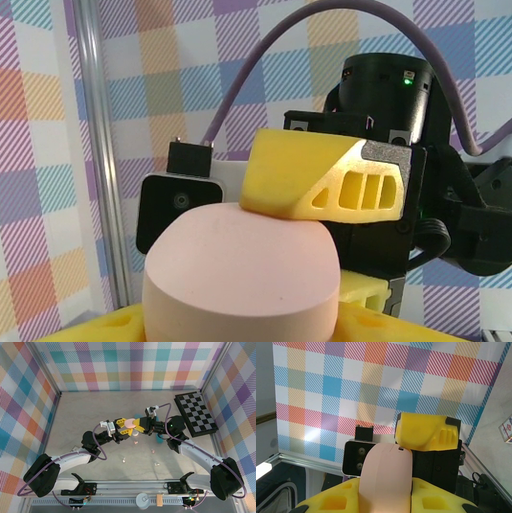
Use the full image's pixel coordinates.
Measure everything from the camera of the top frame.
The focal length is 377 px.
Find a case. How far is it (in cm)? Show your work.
Pixel: (241, 286)
Edge pixels: (144, 306), (337, 306)
Size in the image = 337 − 144 = 193 px
Actual size ≈ 3.6 cm
Depth = focal length × actual size ÷ size in the image = 377 × 3.6 ÷ 193 = 7.0 cm
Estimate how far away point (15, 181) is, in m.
0.653
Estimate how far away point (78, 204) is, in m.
0.792
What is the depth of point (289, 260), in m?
0.076
